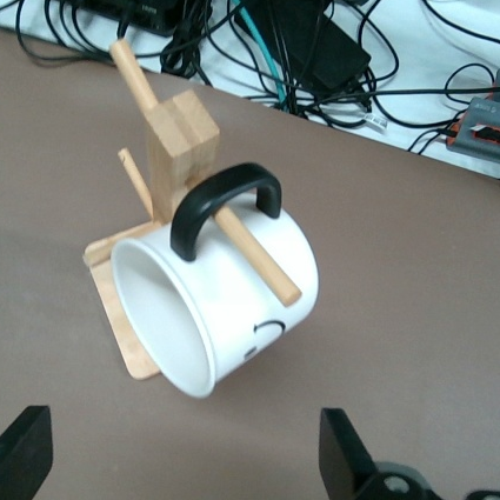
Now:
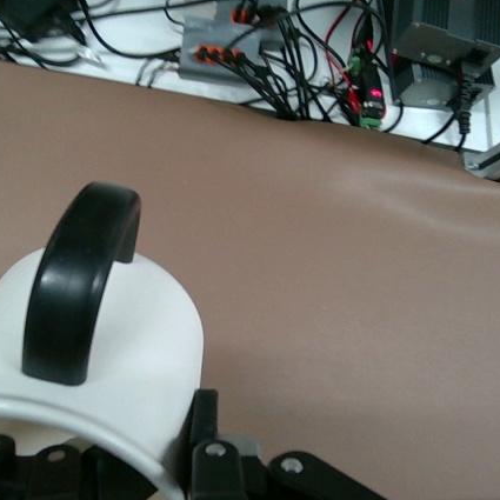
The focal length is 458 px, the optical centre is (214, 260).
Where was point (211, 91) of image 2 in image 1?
[474, 164]
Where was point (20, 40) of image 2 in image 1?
[319, 102]
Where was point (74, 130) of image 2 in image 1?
[358, 186]
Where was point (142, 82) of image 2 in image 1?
[414, 149]
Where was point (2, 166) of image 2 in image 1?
[298, 210]
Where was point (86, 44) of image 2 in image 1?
[371, 111]
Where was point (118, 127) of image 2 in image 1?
[395, 189]
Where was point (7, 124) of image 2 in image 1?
[304, 173]
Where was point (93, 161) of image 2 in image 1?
[373, 217]
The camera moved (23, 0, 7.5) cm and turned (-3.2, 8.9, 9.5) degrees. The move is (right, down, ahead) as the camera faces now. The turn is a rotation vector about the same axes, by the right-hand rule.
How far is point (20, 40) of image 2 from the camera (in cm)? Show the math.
In image 1: (319, 102)
Lens distortion: small
Corrected for the turn = (319, 102) rotated by (3.2, -8.9, -9.5) degrees = (218, 67)
Parallax in x = 218 - 20 = 198 px
Pixels from centre = 218 - 214 = 4 px
Depth = (focal length * move right - pixels from centre * move ahead) / parallax = (458 * 23 - 4 * 7.5) / 198 = (10534 - 30) / 198 = 10504 / 198 = 53.1 cm
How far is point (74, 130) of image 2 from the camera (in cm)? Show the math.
In image 1: (358, 186)
Lens distortion: small
Corrected for the turn = (358, 186) rotated by (3.2, -8.9, -9.5) degrees = (269, 146)
Parallax in x = 269 - 74 = 195 px
Pixels from centre = 269 - 214 = 55 px
Depth = (focal length * move right - pixels from centre * move ahead) / parallax = (458 * 23 - 55 * 7.5) / 195 = (10534 - 412.5) / 195 = 10121.5 / 195 = 51.9 cm
